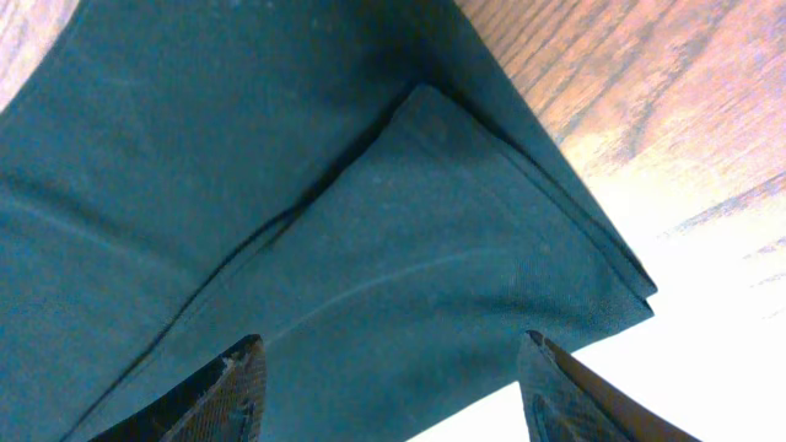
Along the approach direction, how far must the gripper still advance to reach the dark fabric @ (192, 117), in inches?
5.2 in
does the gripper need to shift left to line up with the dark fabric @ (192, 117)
yep
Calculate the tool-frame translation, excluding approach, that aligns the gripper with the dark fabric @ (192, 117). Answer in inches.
4.0 in to the left, 1.4 in up
